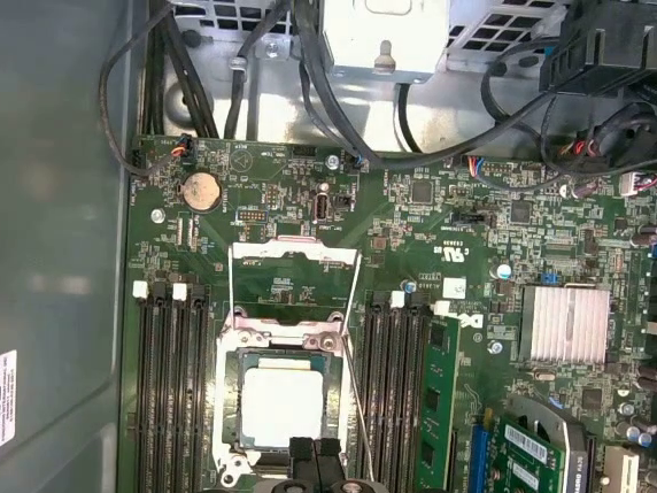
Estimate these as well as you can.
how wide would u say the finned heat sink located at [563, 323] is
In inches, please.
Approximately 1.9 inches.

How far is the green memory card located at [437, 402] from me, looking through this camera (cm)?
Approximately 23.8 centimetres.

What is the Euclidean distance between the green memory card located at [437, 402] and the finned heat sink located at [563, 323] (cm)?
Approximately 8.8 centimetres.

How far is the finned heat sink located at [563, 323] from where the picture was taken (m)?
Approximately 0.254 metres.

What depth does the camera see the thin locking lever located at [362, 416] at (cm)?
Approximately 25.7 centimetres.

